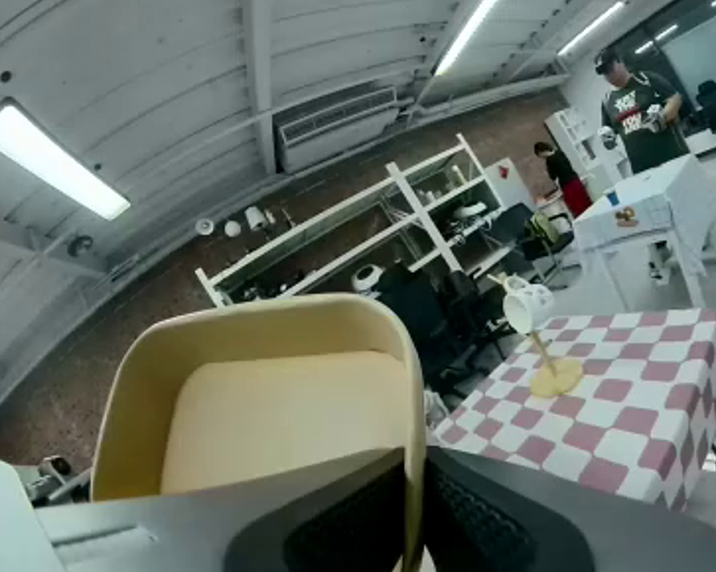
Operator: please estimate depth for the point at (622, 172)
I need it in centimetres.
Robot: about 365.9 cm
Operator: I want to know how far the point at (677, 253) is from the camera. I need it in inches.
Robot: about 36.9 in
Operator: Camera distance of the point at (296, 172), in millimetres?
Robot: about 3165 mm
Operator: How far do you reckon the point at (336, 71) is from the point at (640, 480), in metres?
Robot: about 3.187 m
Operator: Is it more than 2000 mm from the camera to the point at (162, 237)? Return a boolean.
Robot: true
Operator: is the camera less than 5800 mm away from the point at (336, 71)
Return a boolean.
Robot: true
